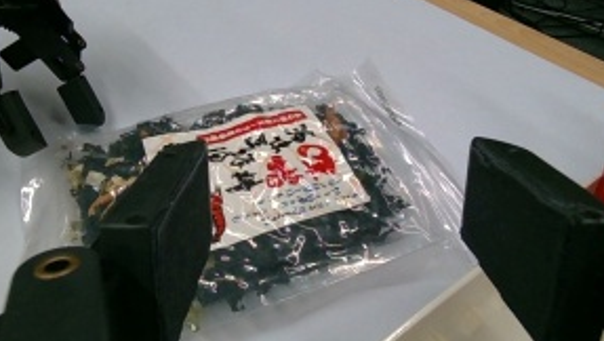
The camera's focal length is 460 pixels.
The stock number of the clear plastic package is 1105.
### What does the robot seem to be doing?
It seems to be reaching to grasp the clear plastic package on the table.

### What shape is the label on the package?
Roughly rectangular

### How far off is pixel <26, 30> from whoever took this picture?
The camera is 30.8cm from pixel <26, 30>.

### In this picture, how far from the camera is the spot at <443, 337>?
22.4cm.

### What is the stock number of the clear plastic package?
The stock number of the clear plastic package is 1105.

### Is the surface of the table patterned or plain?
Plain

